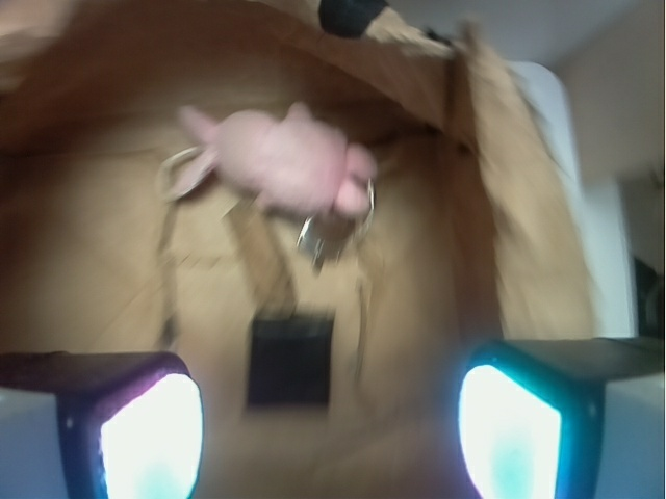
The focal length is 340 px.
Point column 96, row 115 and point column 48, row 83 differ in depth, and the closer of them is point column 48, row 83.
Point column 376, row 366 is at a depth of 0.18 meters.
Judging by eye, point column 189, row 308 is 0.18 meters from the camera.
The vector from point column 96, row 115 to point column 376, row 366 has a length of 0.20 meters.
